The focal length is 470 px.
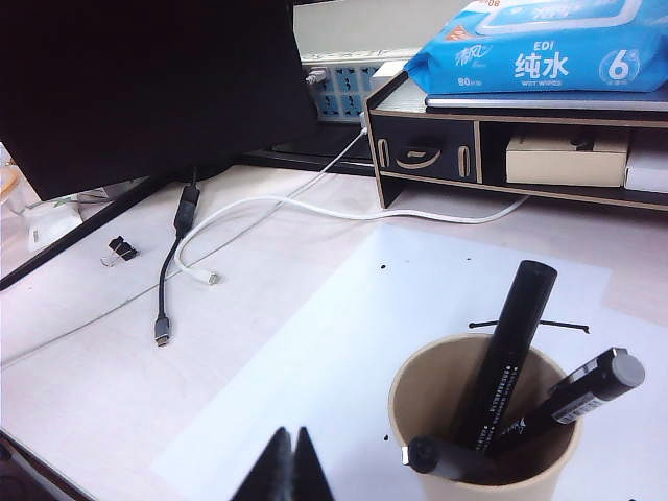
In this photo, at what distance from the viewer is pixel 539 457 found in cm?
20.2

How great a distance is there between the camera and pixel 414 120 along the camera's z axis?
1.399 feet

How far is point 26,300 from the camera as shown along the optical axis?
51.0cm

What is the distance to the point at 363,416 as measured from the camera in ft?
1.017

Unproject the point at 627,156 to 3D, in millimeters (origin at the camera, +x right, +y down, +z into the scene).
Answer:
(226, -73, 375)

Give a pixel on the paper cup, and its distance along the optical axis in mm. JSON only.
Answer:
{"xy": [416, 389], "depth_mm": 224}

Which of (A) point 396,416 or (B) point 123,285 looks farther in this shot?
(B) point 123,285

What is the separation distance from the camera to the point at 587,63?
0.338 meters

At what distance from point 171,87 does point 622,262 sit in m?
0.480

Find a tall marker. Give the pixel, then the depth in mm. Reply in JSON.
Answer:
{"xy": [513, 346], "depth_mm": 202}

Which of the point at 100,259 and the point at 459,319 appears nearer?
the point at 459,319

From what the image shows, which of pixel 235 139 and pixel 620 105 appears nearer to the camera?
pixel 620 105

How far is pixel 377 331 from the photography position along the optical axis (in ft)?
1.210

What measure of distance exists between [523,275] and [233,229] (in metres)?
0.401

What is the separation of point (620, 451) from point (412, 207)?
0.298 meters

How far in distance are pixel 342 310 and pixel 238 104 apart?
0.967 feet

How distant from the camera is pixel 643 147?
38.7cm

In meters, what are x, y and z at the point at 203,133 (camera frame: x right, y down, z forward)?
(-0.164, -0.139, 0.569)

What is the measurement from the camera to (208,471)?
302 millimetres
